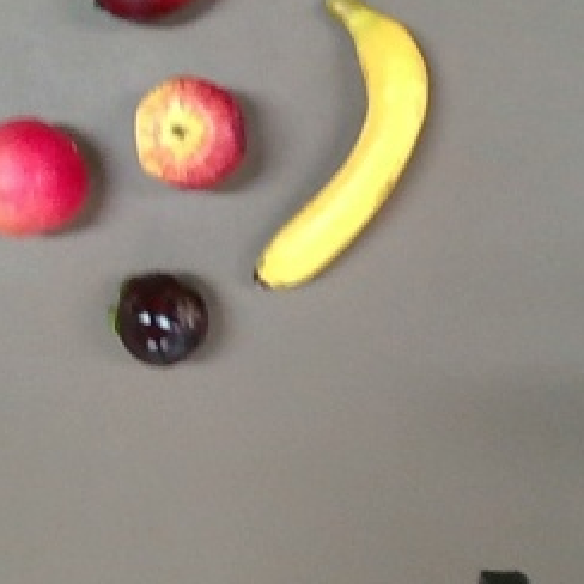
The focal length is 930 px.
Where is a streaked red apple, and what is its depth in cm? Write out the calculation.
Location: (22, 175)
Edges: (5, 233), (42, 121)
Size in the image = sqrt((42 - 5)**2 + (233 - 121)**2) = 118 px
Actual size ~ 7.3 cm
Depth = focal length * actual size / size in the image = 930 * 7.3 / 118 = 57.5 cm
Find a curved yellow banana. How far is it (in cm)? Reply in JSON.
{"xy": [353, 197], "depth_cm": 57.0}
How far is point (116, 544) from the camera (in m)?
0.65
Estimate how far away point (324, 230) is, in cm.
57.4
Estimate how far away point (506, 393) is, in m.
0.61
